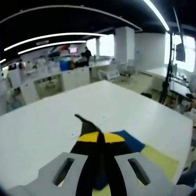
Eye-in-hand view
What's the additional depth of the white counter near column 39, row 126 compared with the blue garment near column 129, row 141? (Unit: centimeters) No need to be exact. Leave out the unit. 9
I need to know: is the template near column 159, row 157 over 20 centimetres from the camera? Yes.
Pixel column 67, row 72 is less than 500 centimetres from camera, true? Yes.
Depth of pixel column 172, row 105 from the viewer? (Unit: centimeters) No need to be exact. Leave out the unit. 128
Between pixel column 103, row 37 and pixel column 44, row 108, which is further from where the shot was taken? pixel column 103, row 37
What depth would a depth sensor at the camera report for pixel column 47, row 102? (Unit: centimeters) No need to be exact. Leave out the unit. 74
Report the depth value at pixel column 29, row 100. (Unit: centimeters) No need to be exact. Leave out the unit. 171
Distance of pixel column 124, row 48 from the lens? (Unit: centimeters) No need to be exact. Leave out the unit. 354
